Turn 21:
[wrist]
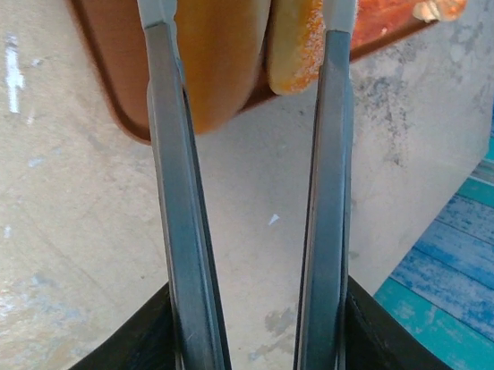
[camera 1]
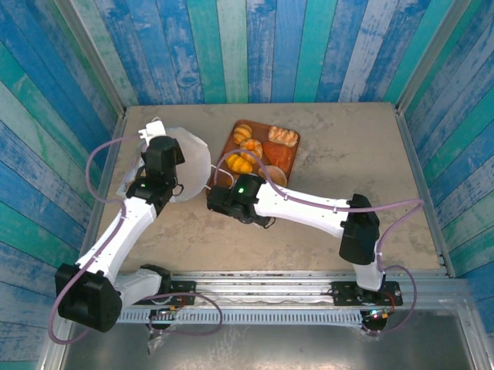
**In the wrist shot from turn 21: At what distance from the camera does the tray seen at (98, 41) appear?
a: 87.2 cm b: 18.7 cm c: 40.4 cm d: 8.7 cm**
b: 18.7 cm

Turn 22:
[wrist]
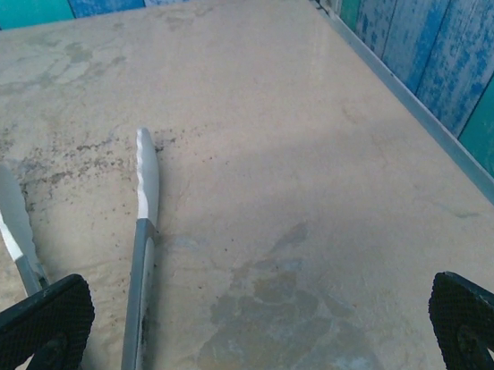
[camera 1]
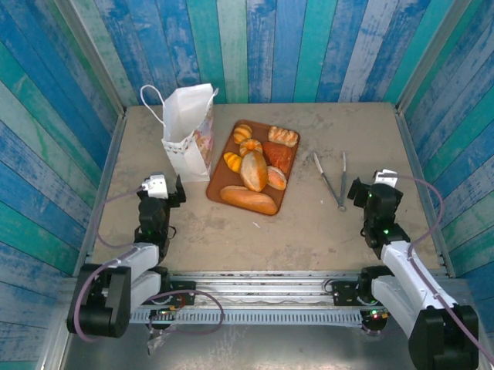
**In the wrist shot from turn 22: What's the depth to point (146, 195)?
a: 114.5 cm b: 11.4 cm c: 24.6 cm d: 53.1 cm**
c: 24.6 cm

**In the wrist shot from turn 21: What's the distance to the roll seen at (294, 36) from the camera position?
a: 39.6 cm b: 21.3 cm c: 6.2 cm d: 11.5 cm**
b: 21.3 cm

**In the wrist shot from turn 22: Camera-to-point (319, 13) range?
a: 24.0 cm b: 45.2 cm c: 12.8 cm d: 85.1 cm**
b: 45.2 cm

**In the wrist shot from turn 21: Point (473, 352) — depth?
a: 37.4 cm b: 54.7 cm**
b: 54.7 cm

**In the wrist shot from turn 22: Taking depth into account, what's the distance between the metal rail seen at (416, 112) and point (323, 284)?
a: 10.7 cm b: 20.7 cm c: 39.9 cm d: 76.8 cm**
b: 20.7 cm

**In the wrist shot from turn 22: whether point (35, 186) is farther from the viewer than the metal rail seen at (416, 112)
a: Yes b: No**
b: No

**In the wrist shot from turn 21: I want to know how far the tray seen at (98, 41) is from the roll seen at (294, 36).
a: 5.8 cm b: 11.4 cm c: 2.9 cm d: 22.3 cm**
b: 11.4 cm

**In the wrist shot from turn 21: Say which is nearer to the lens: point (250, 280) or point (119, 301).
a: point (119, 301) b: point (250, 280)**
a: point (119, 301)

